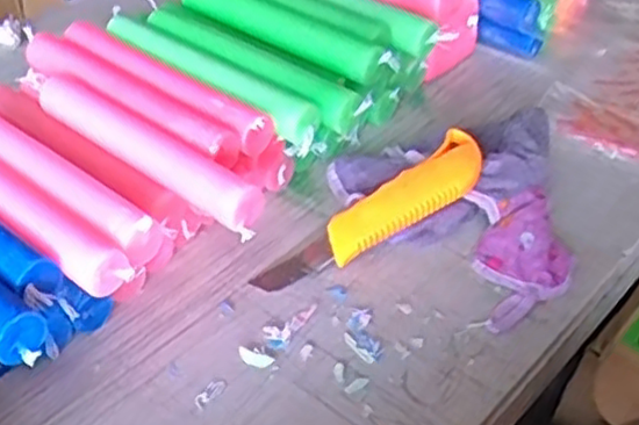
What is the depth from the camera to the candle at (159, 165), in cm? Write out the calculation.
Edge pixels: (28, 71), (257, 220)
True size across the line of sight: about 17.3 cm
Size in the image = sqrt((257 - 28)^2 + (220 - 71)^2) = 273 px
Focal length: about 790 px
Depth = focal length * true size / size in the image = 790 * 17.3 / 273 = 50.1 cm
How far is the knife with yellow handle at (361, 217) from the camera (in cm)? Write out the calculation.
Edge pixels: (270, 291), (476, 138)
True size across the line of sight: about 16.6 cm
Size in the image = sqrt((476 - 270)^2 + (291 - 138)^2) = 257 px
Depth = focal length * true size / size in the image = 790 * 16.6 / 257 = 51.0 cm
